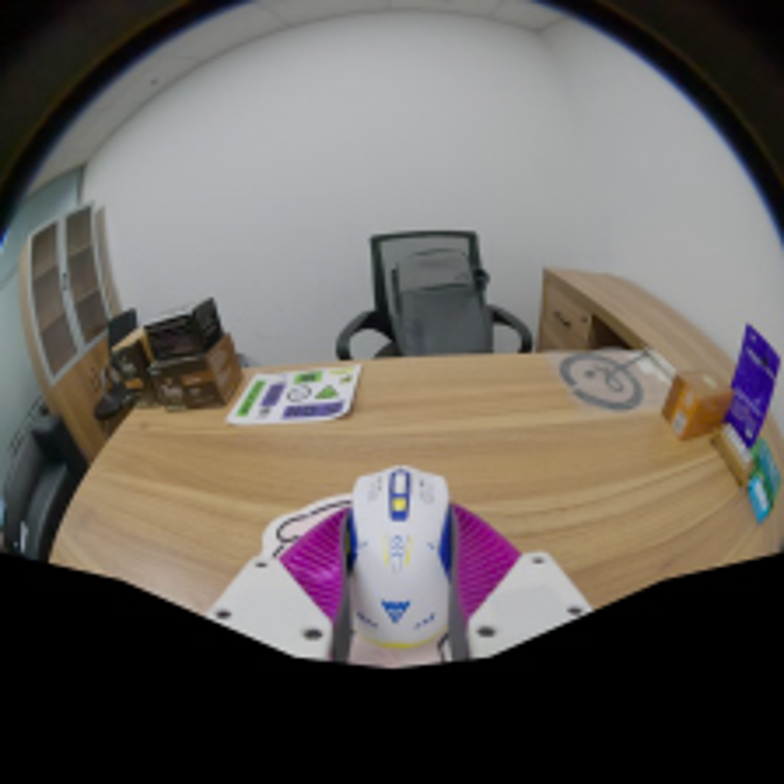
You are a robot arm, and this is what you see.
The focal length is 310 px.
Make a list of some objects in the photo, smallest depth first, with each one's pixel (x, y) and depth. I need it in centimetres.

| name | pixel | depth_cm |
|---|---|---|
| sticker sheet | [610, 379] | 41.4 |
| brown cardboard box | [204, 379] | 43.2 |
| sticker sheet | [316, 393] | 46.4 |
| wooden cabinet | [568, 320] | 94.4 |
| black office chair | [428, 288] | 99.9 |

